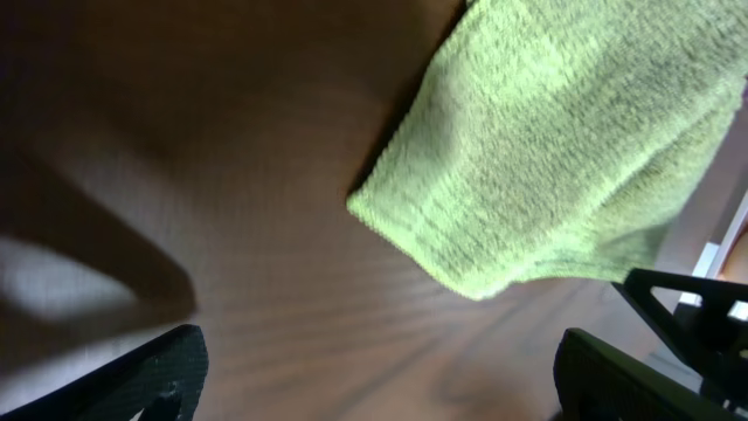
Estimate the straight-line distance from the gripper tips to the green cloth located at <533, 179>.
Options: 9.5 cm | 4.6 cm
9.5 cm
